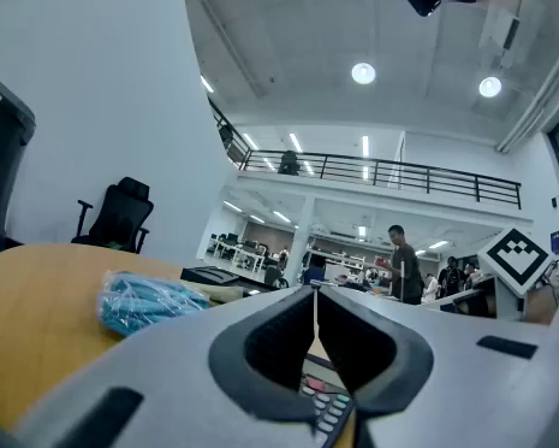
* **camera range to the spot at 455,60:** 168 centimetres
* **camera range to the spot at 331,70:** 317 centimetres
* **camera range to the spot at 476,149:** 271 centimetres
* **camera range to the spot at 450,176:** 307 centimetres
* **camera range to the spot at 273,43:** 297 centimetres
